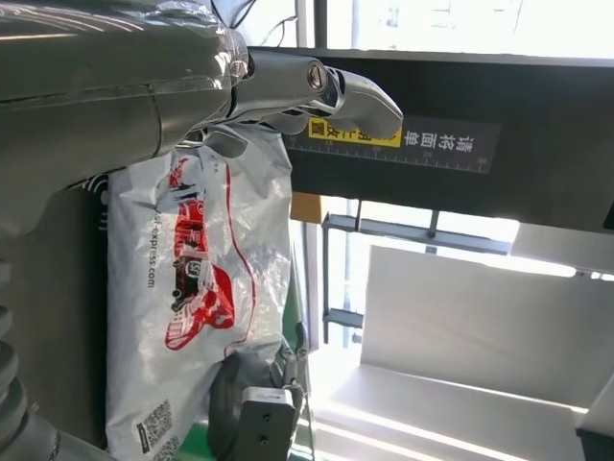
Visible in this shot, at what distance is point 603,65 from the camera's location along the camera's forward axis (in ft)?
0.980

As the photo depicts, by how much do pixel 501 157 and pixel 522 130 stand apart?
26 millimetres

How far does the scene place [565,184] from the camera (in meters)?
0.342

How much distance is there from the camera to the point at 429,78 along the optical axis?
1.111 ft

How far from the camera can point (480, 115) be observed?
0.339m

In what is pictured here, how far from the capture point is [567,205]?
0.348m

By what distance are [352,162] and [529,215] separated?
160mm

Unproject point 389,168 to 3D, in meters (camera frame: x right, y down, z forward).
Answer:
(0.076, -0.057, 0.387)

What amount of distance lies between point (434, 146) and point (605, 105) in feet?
0.403

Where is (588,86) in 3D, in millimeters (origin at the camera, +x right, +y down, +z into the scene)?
(204, -104, 306)

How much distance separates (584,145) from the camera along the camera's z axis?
1.065 ft

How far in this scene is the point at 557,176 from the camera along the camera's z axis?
0.341m

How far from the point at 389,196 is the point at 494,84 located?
0.422ft

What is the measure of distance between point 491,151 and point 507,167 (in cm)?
2.0

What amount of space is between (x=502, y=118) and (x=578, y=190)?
8.6cm

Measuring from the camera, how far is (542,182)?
0.347 m

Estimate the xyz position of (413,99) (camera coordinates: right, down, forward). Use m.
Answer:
(0.088, -0.109, 0.351)

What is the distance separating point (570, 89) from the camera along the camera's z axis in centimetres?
31.0
